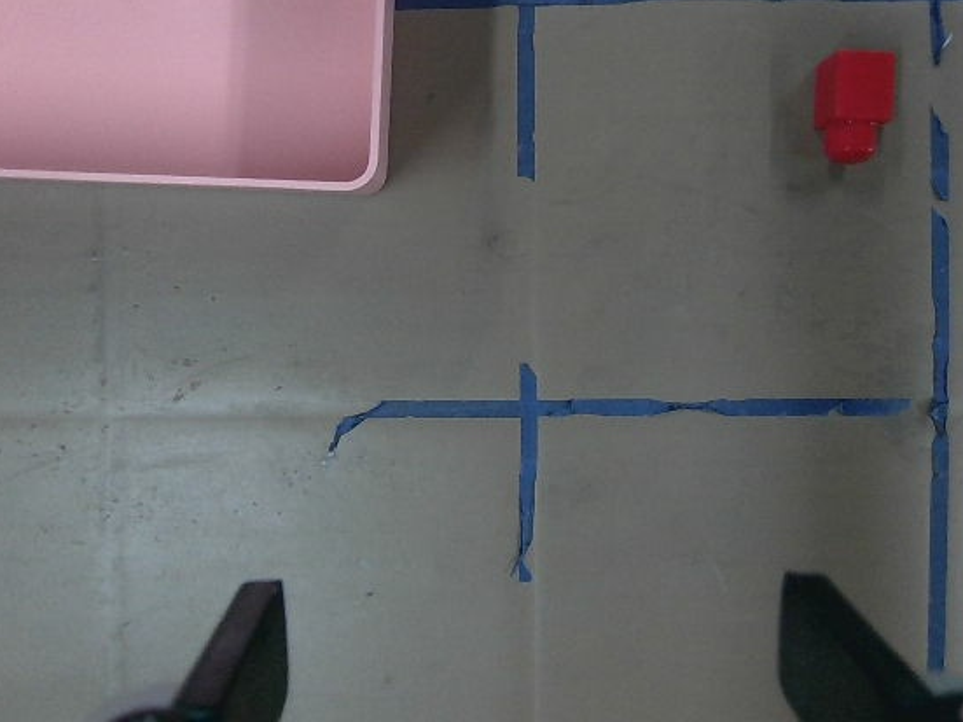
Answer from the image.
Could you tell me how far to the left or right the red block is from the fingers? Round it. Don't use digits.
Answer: right by twenty centimetres
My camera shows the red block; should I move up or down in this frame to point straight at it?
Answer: up
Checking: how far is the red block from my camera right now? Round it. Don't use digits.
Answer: forty-four centimetres
